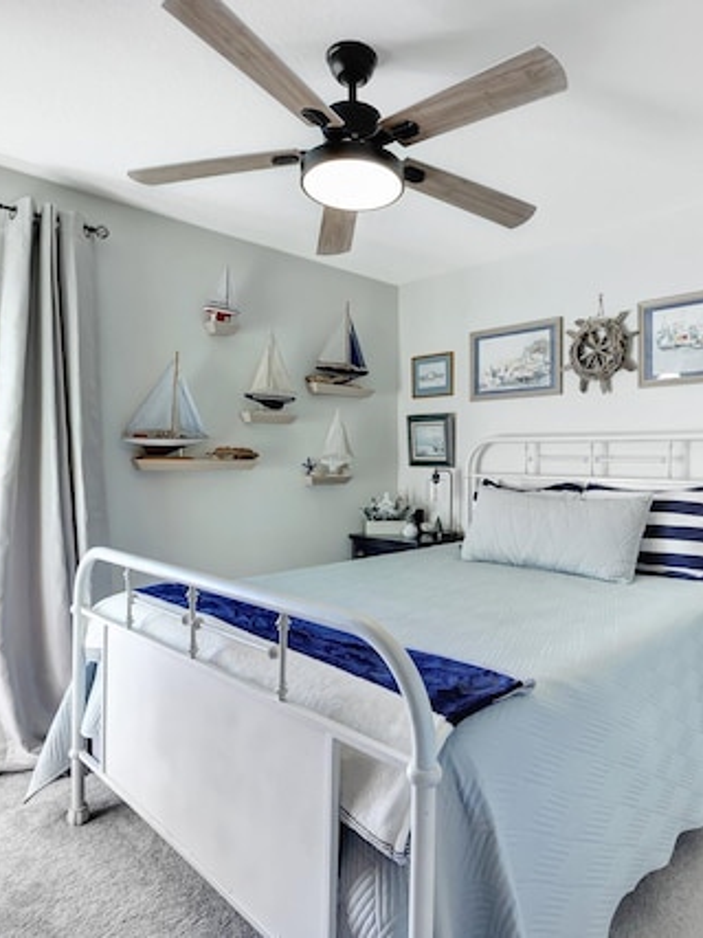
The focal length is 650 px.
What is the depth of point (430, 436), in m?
4.027
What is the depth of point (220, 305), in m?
3.199
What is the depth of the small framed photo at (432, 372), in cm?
403.9
